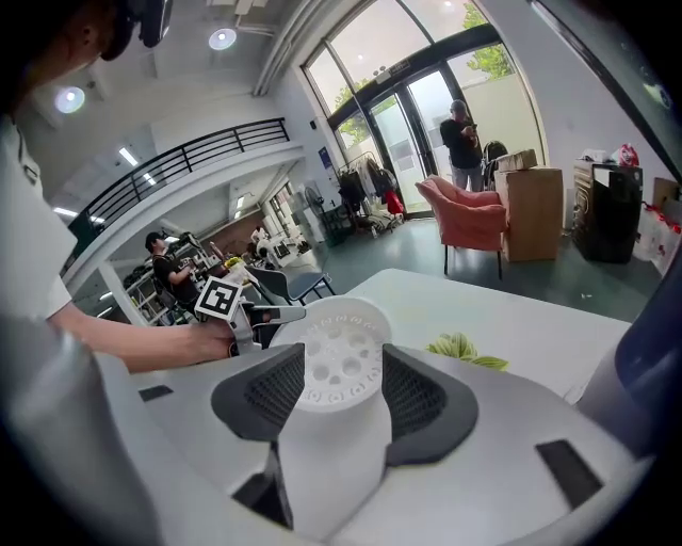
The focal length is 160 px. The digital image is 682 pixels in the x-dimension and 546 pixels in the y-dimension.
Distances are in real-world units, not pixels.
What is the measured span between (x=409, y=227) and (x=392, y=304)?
2683 mm

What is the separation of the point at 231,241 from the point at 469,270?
20.227 feet

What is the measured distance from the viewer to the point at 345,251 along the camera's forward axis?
295.7 centimetres

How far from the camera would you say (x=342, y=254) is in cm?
291.3

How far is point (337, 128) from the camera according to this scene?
2.80 metres

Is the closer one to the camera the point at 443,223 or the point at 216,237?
the point at 443,223

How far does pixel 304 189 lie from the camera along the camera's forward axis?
3.86 metres

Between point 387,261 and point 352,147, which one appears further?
point 352,147

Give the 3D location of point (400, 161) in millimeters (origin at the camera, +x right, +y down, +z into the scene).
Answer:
(1040, -1879, 2475)

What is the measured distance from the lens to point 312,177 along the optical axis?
12.509 ft

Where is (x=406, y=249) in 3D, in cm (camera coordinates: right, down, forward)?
(87.1, -24.6, 206.7)

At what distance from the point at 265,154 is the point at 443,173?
357.1cm

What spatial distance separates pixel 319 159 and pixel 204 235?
15.185 feet

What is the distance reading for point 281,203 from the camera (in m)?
5.02

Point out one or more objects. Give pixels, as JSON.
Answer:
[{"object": "tray", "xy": [339, 342]}]

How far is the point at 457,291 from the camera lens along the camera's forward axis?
27.5 centimetres

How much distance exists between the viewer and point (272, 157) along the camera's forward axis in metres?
3.12

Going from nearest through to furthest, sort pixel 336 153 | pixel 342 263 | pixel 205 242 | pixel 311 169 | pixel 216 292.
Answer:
pixel 216 292
pixel 342 263
pixel 336 153
pixel 311 169
pixel 205 242
